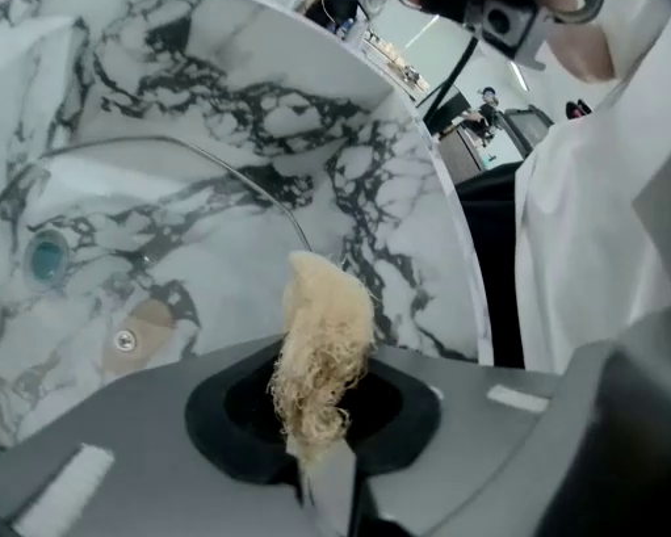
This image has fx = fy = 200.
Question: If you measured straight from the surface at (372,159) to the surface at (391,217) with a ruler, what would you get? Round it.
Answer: 3 inches

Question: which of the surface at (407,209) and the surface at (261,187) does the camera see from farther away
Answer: the surface at (261,187)

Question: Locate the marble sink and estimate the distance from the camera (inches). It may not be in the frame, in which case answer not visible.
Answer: (289,105), 6 inches

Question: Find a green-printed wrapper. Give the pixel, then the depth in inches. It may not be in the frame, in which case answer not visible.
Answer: not visible

